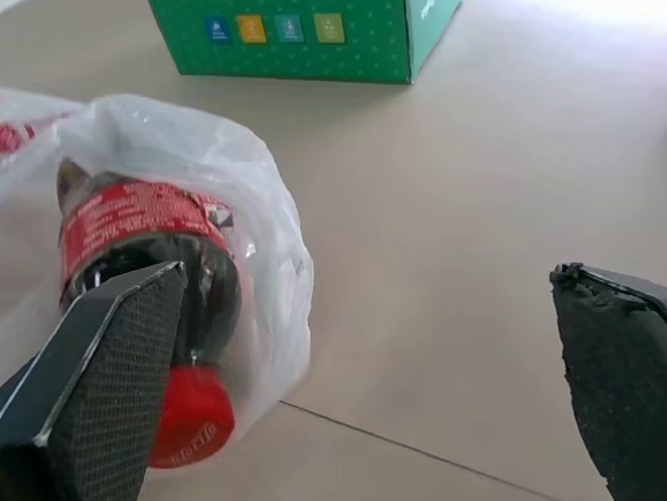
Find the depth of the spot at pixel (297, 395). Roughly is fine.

20 cm

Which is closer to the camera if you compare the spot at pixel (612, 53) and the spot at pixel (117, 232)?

the spot at pixel (117, 232)

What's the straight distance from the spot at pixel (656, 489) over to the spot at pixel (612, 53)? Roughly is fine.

34 cm

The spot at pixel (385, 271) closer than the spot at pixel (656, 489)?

no

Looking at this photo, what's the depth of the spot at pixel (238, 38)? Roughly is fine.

38 cm

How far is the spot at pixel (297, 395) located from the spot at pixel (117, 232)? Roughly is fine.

9 cm

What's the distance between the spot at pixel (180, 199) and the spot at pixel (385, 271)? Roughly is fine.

10 cm

